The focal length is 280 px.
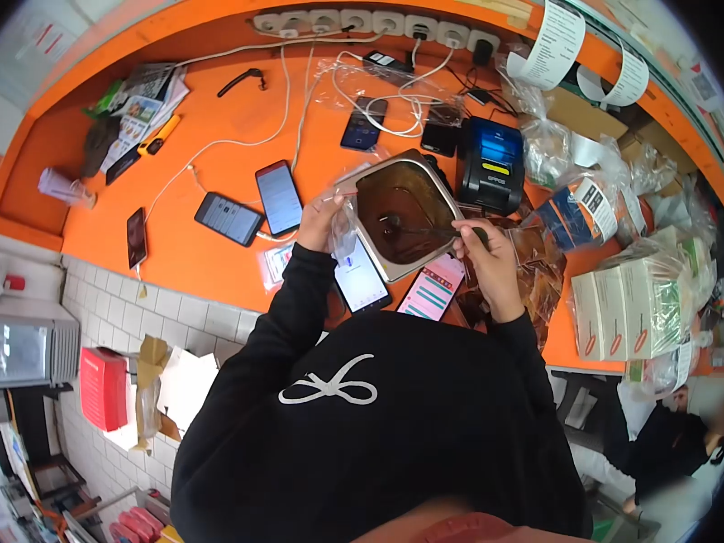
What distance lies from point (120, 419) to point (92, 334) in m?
1.246

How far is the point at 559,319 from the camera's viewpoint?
452 millimetres

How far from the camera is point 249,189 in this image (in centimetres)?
52.0

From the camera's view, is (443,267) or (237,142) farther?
(237,142)

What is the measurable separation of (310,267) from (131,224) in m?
0.540

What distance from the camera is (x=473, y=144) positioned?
449 millimetres

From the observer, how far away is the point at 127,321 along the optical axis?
1249 mm

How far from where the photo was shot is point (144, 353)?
73.2 centimetres

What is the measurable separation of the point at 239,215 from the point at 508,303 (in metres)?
0.493

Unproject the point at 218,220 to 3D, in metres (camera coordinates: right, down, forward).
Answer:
(-0.291, -0.107, 0.509)

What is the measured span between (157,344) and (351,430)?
99.3cm

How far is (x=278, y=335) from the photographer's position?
341 mm

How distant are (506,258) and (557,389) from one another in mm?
1249

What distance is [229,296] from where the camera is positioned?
1.578 feet

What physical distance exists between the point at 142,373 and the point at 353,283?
2.730 feet

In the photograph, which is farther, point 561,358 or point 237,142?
point 237,142

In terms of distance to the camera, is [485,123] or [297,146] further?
[297,146]

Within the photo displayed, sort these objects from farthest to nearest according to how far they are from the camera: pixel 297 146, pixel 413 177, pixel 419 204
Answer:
pixel 297 146 > pixel 419 204 > pixel 413 177

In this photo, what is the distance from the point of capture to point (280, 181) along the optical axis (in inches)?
20.45

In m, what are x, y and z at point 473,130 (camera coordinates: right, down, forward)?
(0.221, -0.275, 0.461)

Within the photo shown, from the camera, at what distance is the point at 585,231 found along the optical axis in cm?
38.8

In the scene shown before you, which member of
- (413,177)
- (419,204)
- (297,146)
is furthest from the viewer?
(297,146)

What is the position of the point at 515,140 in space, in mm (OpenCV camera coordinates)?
(299, -255, 434)
